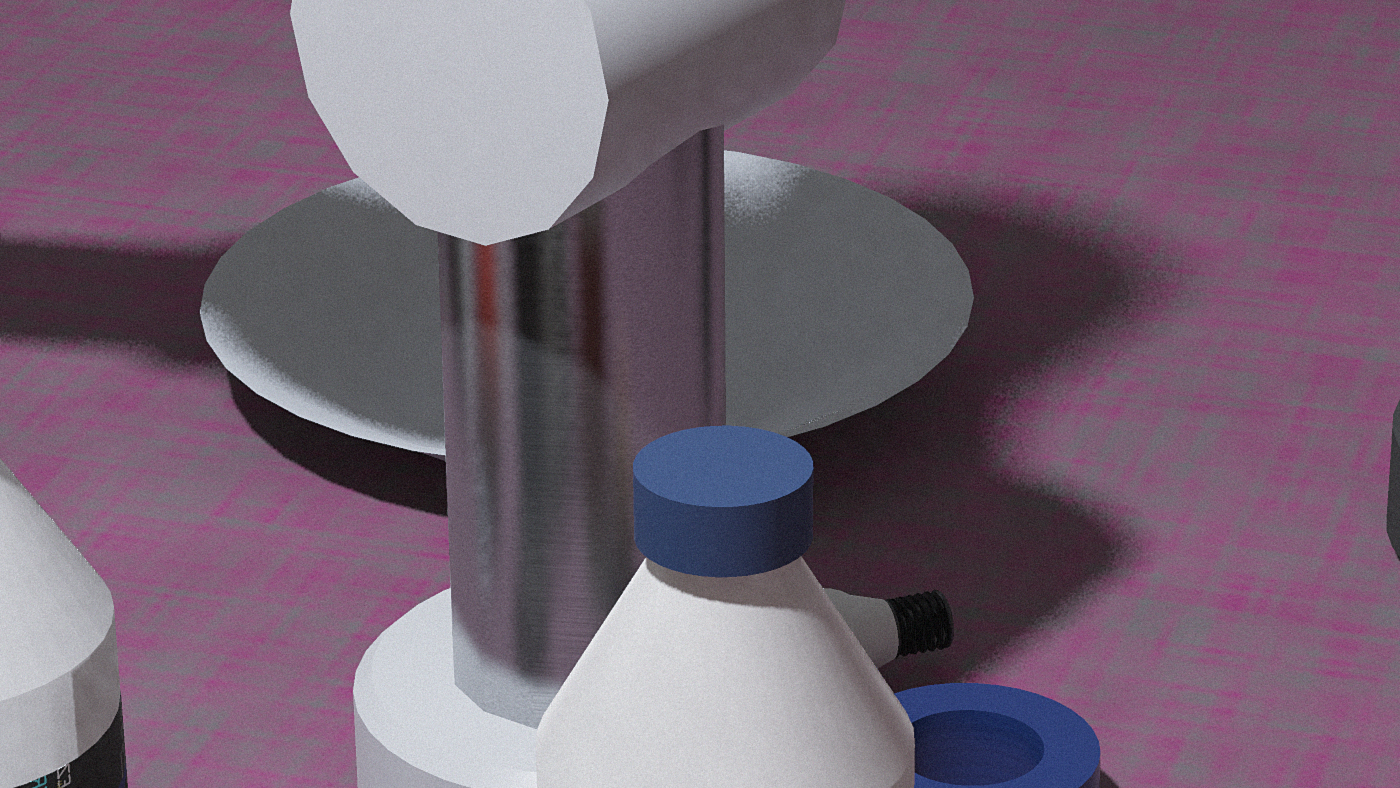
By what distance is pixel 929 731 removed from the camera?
98.5cm

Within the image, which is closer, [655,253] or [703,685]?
[703,685]

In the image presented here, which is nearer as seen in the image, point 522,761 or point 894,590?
point 522,761

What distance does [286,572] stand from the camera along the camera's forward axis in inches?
42.72

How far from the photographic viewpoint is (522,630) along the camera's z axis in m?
0.939

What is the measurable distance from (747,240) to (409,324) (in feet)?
0.319

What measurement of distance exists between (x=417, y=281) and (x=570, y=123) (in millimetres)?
360

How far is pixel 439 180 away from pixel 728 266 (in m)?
0.342

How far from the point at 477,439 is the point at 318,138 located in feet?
1.362

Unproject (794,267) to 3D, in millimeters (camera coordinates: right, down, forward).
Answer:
(25, -34, 1217)

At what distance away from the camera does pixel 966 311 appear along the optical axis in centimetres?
115.7

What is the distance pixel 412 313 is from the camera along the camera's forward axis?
47.52 inches

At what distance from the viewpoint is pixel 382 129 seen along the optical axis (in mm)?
892

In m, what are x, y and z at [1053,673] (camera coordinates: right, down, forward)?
(0.081, 0.064, 1.038)

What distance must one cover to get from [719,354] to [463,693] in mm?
94

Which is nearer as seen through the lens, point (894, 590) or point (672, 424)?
point (672, 424)

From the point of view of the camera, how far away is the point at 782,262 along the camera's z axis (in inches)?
48.06

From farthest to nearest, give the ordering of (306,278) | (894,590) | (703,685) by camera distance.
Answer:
(306,278), (894,590), (703,685)

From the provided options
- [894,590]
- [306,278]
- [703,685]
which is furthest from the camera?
[306,278]

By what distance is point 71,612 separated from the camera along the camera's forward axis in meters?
0.796

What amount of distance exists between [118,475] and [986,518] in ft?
0.710

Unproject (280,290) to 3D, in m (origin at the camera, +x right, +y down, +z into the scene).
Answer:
(-0.110, -0.027, 1.191)

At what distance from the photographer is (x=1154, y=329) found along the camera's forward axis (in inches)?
47.39
